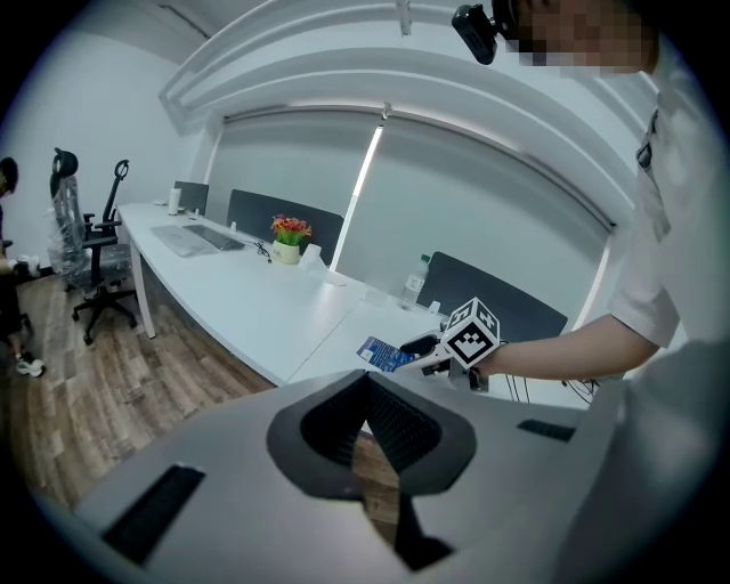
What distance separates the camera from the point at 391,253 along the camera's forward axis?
3.258 feet

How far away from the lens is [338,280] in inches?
27.83

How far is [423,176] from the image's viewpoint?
848mm

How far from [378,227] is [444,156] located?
0.573 m

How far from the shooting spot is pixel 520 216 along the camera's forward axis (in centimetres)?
74.1

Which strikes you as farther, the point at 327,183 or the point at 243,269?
the point at 327,183

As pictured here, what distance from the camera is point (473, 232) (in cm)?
84.2

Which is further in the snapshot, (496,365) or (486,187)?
(486,187)

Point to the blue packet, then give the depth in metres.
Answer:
[386,354], 0.347 metres

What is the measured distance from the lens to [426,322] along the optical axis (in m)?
0.603

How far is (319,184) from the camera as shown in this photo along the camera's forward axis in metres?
1.011

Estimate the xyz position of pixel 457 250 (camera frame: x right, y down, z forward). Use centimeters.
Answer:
(51.7, -21.2, 88.9)

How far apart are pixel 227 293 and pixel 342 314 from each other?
0.296m

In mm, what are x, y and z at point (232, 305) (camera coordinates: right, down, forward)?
(-291, 38, 320)

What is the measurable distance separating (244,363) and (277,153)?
148.3 cm

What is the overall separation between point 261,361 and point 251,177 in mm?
1591

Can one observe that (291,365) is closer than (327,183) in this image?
Yes

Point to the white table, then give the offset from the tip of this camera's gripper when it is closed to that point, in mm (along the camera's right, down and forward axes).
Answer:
(251,307), offset (-263, -10, 232)

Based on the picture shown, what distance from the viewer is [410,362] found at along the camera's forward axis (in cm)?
29.6
